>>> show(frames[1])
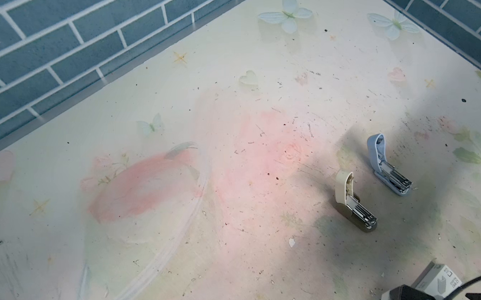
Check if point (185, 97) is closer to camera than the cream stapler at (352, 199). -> no
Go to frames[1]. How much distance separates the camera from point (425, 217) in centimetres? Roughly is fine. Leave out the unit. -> 37
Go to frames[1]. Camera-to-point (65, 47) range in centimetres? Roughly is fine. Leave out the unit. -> 40
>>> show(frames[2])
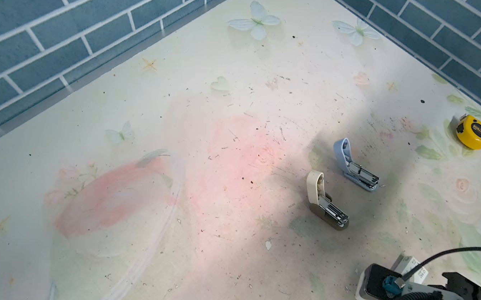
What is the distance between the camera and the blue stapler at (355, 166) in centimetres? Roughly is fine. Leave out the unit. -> 40
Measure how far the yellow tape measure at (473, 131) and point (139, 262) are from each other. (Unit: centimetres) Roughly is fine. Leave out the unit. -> 62
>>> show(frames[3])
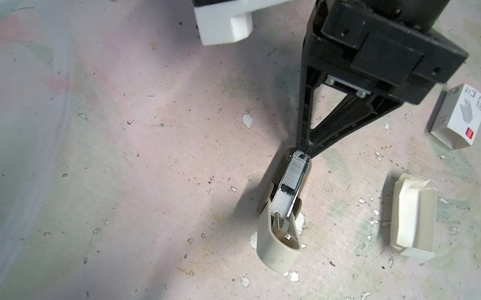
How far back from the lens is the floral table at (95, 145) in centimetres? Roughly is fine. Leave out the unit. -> 20
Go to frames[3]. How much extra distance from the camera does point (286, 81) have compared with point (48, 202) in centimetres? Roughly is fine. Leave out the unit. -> 6
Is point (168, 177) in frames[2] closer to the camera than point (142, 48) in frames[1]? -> yes
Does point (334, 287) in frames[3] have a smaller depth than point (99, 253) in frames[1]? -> yes
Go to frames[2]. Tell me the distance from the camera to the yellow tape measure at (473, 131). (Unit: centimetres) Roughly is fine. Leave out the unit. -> 46
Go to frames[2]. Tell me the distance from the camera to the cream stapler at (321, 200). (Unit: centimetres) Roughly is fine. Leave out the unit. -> 36
